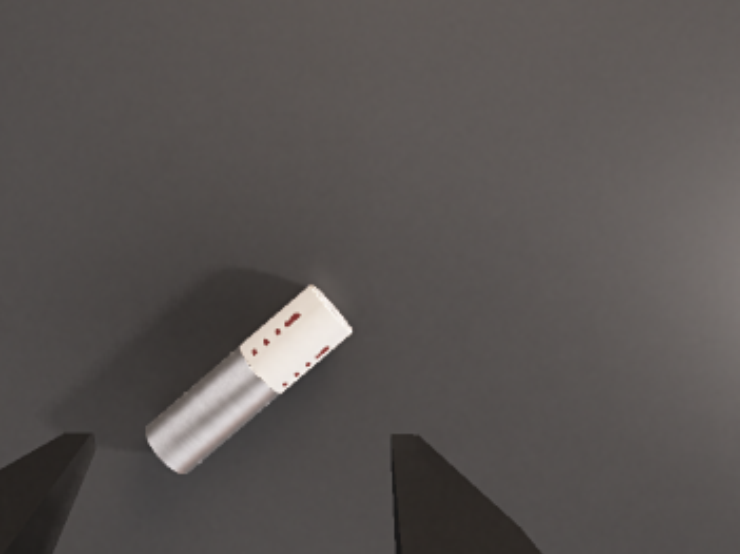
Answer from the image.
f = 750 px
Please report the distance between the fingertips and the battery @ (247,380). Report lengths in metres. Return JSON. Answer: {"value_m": 0.027}
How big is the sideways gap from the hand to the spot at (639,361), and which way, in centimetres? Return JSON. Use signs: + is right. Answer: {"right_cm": 9.4}
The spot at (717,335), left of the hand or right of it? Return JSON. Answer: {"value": "right"}
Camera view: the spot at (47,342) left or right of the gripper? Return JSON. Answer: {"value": "left"}
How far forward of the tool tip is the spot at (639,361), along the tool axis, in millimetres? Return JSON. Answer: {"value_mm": 53}
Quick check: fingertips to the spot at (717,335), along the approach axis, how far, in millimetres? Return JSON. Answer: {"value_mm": 57}
